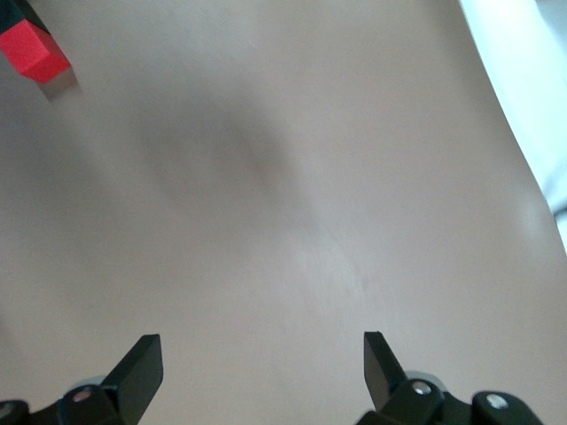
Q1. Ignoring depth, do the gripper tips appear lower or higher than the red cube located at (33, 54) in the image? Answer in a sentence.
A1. In the image, the gripper tips appear lower than the red cube located at (33, 54).

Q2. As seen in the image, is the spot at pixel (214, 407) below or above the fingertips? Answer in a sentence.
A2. The spot at pixel (214, 407) appears below the fingertips in the image.

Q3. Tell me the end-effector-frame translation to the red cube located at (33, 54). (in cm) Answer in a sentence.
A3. Move the gripper 21.4 cm to the left, 18.5 cm up and 16.6 cm forward.

